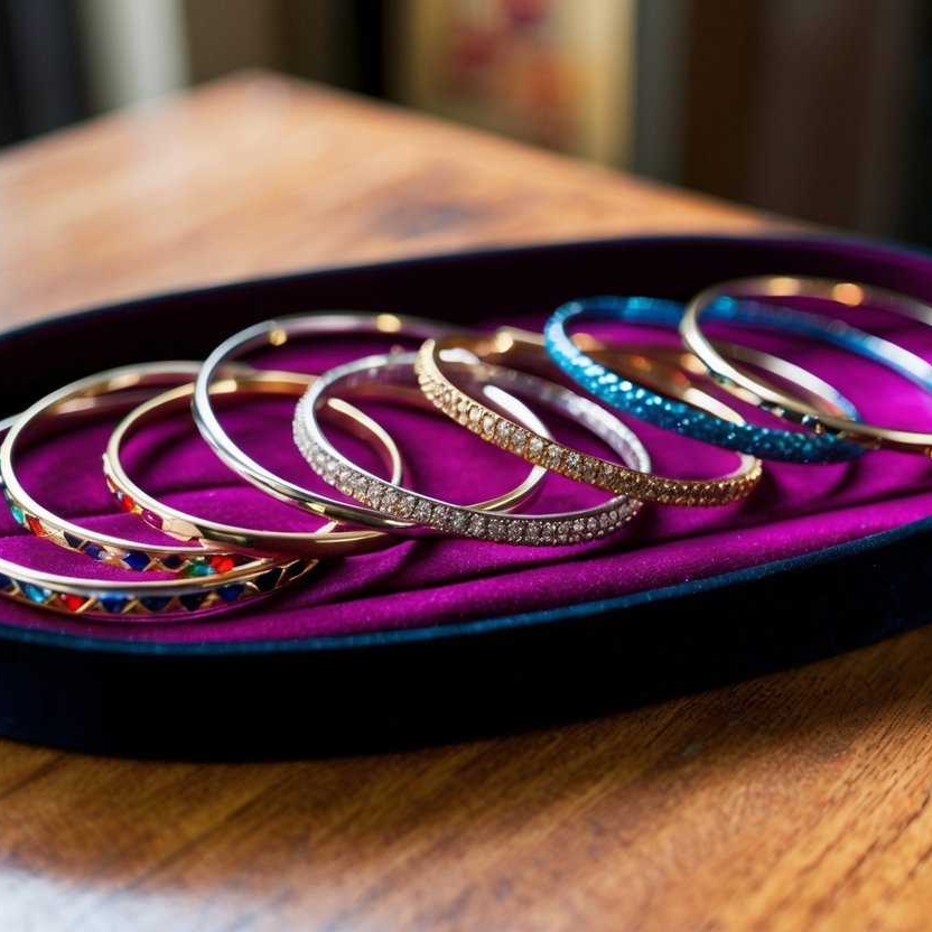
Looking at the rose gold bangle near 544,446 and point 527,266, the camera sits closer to the rose gold bangle near 544,446.
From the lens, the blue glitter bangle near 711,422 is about 35.5 cm away.
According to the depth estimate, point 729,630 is 32.0 cm from the camera.
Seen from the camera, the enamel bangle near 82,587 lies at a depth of 31.4 cm.
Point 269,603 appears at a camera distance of 32.7 cm.
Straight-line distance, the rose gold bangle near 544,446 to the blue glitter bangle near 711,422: 3.2 cm.
